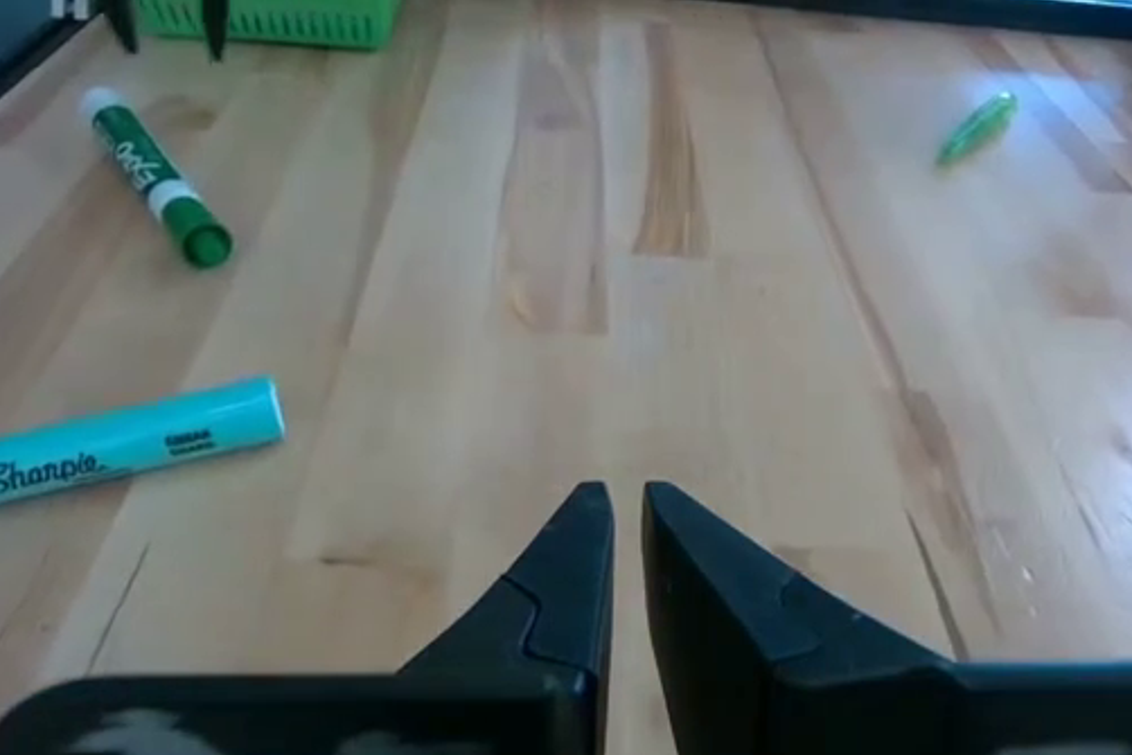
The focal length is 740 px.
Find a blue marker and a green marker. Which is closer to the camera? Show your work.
Blue marker: pixel (199, 424), depth: about 20.0 cm
Green marker: pixel (199, 233), depth: about 25.6 cm
Compare the depths: 20.0 < 25.6
Closer to the camera: blue marker
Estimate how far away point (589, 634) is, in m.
0.06
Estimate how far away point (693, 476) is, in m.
0.22
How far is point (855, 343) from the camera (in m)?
0.26
